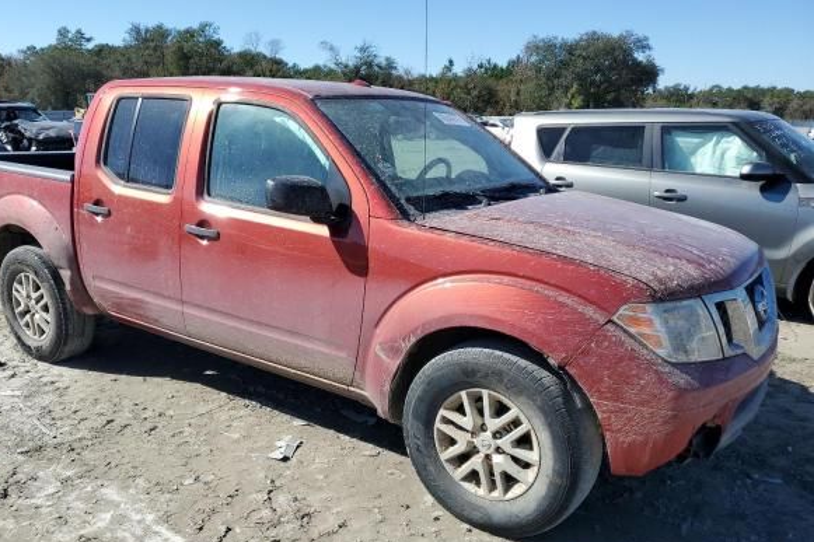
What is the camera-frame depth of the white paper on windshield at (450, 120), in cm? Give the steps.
Edge pixels: (432, 114), (465, 116)
Real size across the view ≈ 18.8 cm
Size in pixels = √((465 − 432)² + (116 − 114)²) = 33 px
Focal length ≈ 760 px
Depth = focal length × real size / size in pixels = 760 × 18.8 / 33 = 433.0 cm
